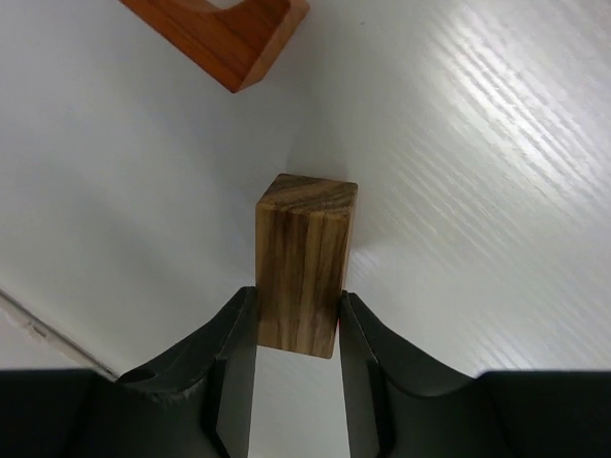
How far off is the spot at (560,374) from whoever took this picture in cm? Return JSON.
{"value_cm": 3.3}

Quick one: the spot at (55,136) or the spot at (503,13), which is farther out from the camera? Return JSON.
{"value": "spot at (55,136)"}

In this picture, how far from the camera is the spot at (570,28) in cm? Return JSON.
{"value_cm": 12.1}

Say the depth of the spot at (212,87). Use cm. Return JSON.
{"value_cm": 14.9}

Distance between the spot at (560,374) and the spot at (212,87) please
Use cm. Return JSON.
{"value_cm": 14.3}

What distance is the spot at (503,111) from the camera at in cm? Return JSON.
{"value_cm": 13.4}

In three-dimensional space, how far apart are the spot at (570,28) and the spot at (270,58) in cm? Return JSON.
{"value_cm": 9.0}

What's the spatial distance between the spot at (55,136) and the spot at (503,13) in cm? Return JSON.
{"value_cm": 17.3}

